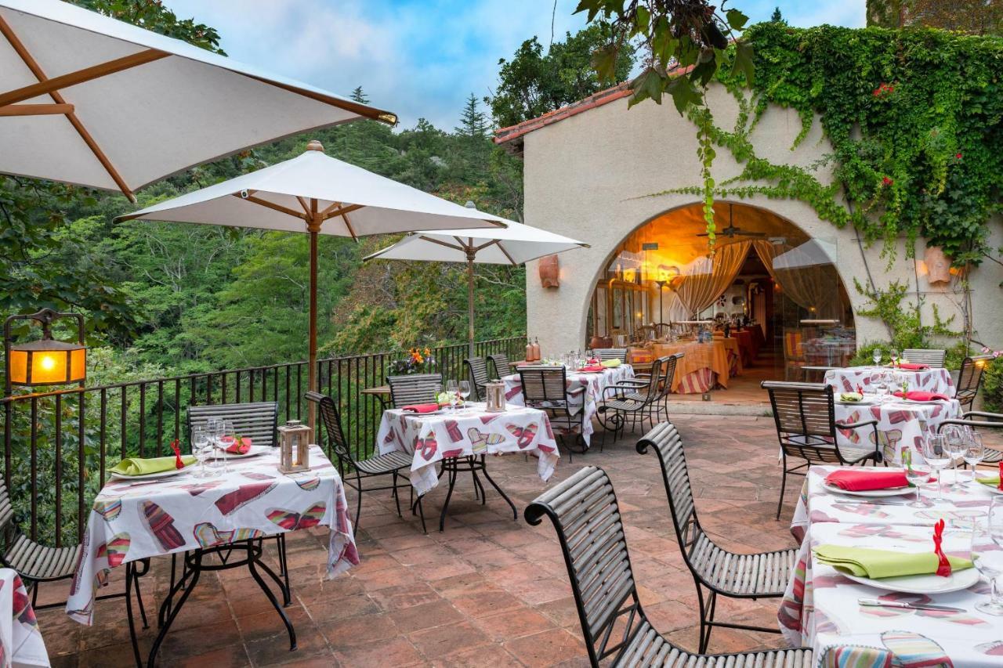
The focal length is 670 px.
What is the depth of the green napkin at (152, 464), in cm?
294.7
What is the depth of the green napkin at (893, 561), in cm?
155.7
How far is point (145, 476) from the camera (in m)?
2.912
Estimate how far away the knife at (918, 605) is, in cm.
142.3
